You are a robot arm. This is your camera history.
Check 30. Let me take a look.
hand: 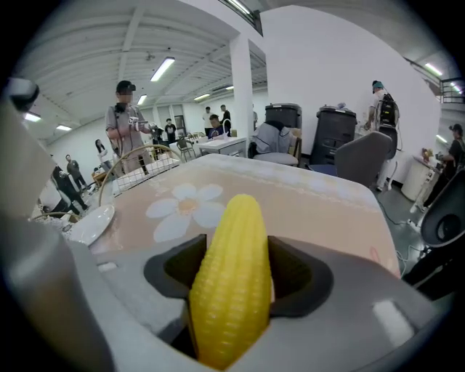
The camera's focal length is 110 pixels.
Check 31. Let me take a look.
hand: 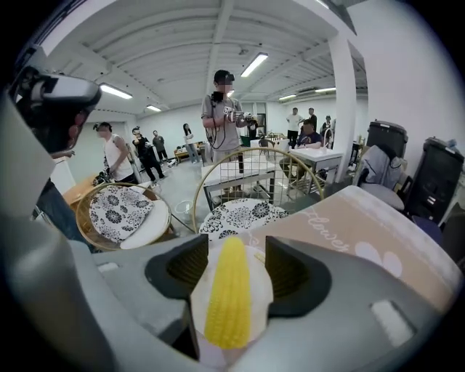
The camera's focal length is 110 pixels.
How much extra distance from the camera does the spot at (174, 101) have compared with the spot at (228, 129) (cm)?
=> 255.7
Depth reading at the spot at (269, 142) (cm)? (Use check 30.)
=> 120.0
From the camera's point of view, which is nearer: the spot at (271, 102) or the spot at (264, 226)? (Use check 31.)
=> spot at (264, 226)
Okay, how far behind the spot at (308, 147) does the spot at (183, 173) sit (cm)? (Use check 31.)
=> 185.6
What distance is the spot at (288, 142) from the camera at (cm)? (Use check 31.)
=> 392.4
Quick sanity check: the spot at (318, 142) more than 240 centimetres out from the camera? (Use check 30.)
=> No
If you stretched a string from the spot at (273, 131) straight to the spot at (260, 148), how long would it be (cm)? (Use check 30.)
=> 25.8
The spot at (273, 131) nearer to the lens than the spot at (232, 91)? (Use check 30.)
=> Yes
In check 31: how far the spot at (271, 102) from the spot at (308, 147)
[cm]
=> 504.5
